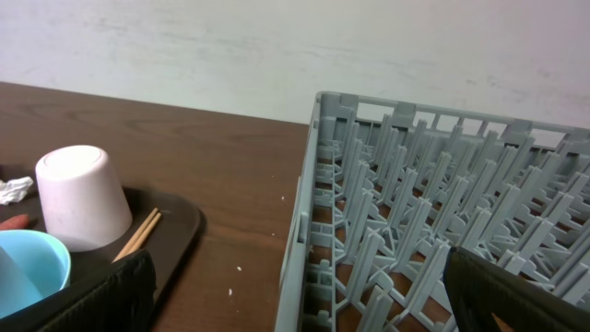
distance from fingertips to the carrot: 33.3 cm
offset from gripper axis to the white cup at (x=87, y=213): 18.8 cm left, 8.2 cm down
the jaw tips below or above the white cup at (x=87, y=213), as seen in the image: below
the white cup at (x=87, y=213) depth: 27.0 cm
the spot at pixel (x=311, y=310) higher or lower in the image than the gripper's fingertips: lower
